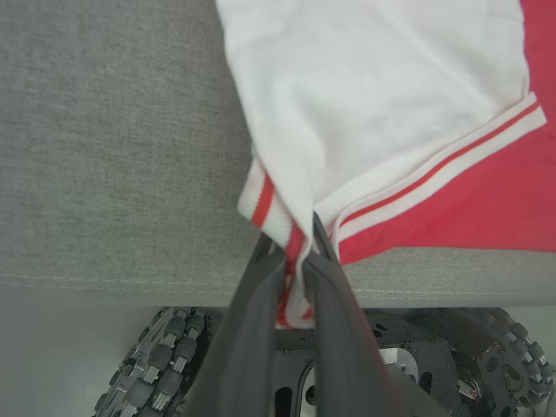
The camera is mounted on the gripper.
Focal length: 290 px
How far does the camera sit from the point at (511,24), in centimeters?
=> roughly 12.2 centimeters
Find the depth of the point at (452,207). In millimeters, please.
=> roughly 138 millimeters
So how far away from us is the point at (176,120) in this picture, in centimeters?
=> roughly 10.8 centimeters
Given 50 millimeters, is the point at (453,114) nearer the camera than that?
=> no
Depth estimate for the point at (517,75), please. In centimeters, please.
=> roughly 12.7 centimeters
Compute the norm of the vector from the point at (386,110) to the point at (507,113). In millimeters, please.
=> roughly 69 millimeters
